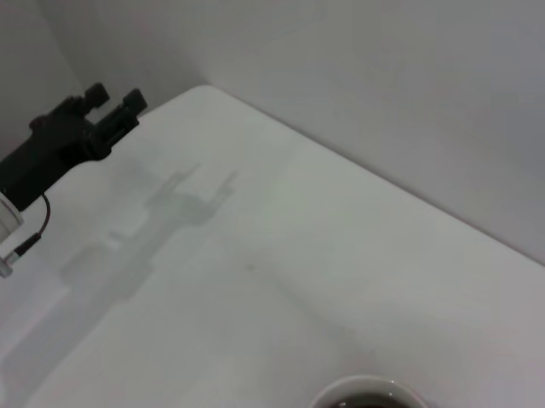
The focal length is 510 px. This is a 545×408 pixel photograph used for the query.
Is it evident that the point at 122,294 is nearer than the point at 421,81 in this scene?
No

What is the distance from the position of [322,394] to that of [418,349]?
82 mm

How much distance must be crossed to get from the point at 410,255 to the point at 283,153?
0.209 metres

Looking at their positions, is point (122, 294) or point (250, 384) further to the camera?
point (122, 294)

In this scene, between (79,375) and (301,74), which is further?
(301,74)

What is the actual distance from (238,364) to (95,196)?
0.994 feet

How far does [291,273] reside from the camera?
1.560 ft

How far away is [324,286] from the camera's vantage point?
1.501ft

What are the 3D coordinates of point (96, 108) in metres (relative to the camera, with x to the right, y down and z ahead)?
(-0.176, -0.094, 0.504)

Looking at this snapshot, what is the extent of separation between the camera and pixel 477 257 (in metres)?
0.448

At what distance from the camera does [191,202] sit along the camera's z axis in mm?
574

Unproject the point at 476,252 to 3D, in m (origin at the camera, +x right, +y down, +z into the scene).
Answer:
(0.172, 0.041, 0.450)

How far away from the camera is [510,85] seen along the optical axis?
33.8 cm

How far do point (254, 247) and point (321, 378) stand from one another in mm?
153

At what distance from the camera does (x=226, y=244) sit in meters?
0.518

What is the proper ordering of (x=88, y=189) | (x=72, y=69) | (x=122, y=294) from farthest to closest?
(x=72, y=69), (x=88, y=189), (x=122, y=294)

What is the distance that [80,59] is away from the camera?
127.6 centimetres

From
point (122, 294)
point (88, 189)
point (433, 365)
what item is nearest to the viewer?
point (433, 365)

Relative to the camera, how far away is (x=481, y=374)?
377 mm

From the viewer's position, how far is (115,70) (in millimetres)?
1088

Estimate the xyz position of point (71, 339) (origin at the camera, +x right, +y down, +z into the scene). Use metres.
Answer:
(-0.188, 0.122, 0.473)

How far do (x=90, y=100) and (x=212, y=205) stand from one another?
162mm

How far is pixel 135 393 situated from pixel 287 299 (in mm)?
145
